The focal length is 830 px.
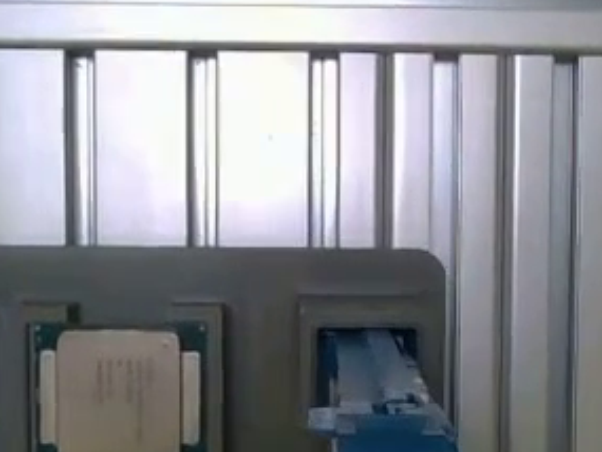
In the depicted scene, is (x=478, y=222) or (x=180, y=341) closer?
(x=180, y=341)

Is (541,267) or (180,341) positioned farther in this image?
(541,267)

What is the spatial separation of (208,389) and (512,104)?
0.136 m

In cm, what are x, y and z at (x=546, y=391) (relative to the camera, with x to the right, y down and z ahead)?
(8.2, 5.6, 27.6)

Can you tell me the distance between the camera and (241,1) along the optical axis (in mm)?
273

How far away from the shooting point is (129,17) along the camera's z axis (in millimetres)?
271

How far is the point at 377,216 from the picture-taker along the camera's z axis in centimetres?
27.4

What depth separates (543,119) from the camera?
0.275 metres

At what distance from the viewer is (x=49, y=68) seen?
10.70 inches

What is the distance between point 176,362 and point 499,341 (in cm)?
10.7

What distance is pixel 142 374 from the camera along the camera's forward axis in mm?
250

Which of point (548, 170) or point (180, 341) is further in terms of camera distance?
point (548, 170)

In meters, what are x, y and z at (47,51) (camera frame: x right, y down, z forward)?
(-0.082, -0.056, 0.272)

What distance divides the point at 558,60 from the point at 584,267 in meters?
0.070

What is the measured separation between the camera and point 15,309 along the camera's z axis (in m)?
0.262

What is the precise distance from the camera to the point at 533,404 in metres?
0.276

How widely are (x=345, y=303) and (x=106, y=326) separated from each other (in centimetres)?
7.4

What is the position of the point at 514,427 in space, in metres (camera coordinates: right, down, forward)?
(0.072, 0.068, 0.276)

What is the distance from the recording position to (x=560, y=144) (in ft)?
0.907

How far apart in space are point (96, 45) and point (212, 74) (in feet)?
0.125

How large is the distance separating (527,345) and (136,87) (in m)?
0.154
